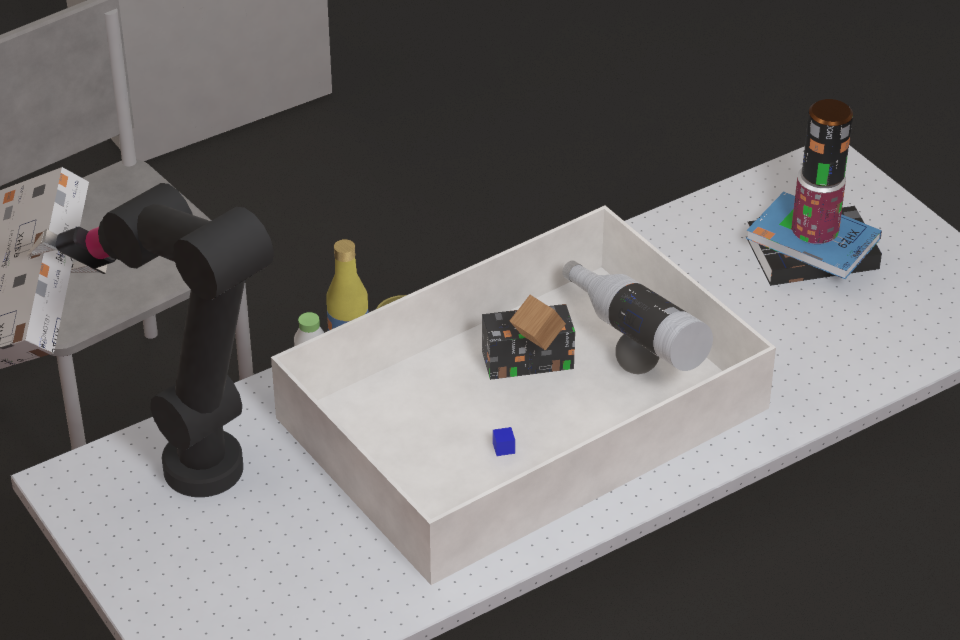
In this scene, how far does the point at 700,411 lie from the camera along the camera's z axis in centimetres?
325.8

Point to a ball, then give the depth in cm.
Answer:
[634, 356], 336.9 cm

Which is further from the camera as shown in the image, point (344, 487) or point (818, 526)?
point (818, 526)

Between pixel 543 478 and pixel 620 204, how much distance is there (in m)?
2.167

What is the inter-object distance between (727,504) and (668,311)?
1.305 meters

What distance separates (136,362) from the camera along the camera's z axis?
4820 millimetres

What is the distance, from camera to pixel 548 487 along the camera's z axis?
3.138 m

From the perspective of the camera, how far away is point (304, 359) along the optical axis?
3304 millimetres

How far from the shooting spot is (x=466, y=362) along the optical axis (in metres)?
3.433

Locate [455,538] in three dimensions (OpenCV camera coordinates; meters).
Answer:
(-0.033, 0.293, 3.075)

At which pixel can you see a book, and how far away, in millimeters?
[815,255], 3549 millimeters

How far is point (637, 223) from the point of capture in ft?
12.093

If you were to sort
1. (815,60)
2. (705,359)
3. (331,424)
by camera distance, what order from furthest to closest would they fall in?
1. (815,60)
2. (705,359)
3. (331,424)

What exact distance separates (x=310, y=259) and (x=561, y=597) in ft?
3.696

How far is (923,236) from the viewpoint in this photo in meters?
3.661

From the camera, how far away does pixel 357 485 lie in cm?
318.3

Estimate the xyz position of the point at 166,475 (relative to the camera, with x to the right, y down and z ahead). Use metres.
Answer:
(-0.441, 0.219, 3.229)

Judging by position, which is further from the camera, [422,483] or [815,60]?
[815,60]

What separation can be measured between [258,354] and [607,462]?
177.5cm
